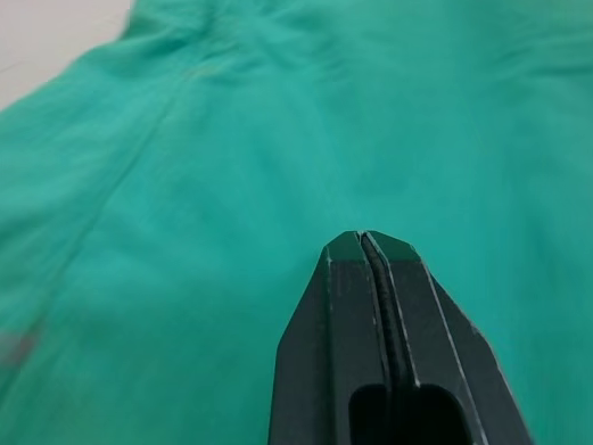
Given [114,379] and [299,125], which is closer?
[114,379]

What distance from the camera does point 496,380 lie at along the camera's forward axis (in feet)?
0.191

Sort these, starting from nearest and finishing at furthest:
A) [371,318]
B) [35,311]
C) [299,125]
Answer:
1. [371,318]
2. [35,311]
3. [299,125]

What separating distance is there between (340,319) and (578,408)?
1.93 inches

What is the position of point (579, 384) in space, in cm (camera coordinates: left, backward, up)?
(-5.1, -8.0, -2.9)

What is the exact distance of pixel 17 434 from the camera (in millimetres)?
81

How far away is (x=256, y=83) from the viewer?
0.152 meters

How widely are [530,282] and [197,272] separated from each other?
72mm

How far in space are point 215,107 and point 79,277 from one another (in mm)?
68

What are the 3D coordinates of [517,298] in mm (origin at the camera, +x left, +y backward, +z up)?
(-46, -93, -16)

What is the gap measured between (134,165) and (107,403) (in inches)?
2.45

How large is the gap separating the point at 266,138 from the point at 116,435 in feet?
0.267

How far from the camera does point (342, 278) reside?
0.071m

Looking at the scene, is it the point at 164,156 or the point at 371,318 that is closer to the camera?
the point at 371,318

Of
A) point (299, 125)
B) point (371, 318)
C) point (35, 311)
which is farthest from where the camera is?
point (299, 125)

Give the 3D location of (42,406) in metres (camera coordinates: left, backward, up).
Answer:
(0.046, -0.083, -0.033)

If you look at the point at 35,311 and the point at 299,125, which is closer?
the point at 35,311

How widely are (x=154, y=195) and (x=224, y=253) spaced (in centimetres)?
2.6

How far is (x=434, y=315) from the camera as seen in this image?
0.214 ft

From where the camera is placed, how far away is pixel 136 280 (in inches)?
3.85

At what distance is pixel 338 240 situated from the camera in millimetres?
83

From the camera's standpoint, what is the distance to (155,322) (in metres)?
0.092

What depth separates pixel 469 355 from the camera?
6.1 cm
